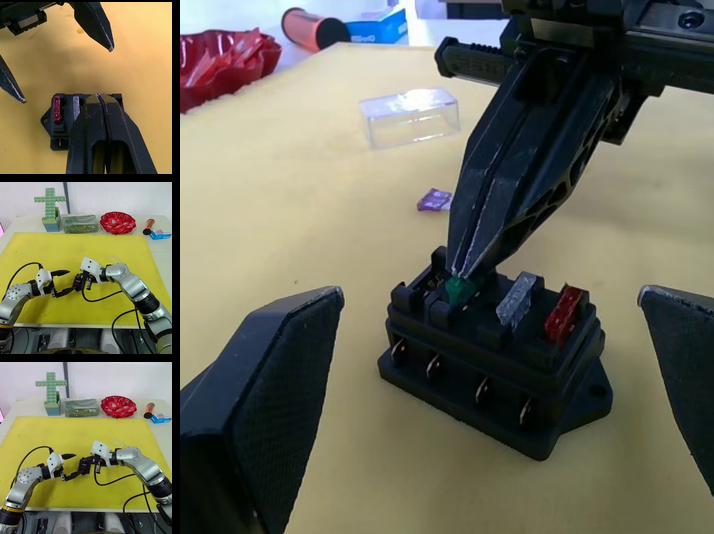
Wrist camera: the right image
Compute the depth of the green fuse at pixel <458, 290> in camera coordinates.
The green fuse at pixel <458, 290> sits about 0.134 m away.
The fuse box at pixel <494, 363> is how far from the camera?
0.129 m from the camera.
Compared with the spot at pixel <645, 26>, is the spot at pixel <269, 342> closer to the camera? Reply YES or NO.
YES
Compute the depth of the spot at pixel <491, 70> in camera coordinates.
Maybe 0.161 m.
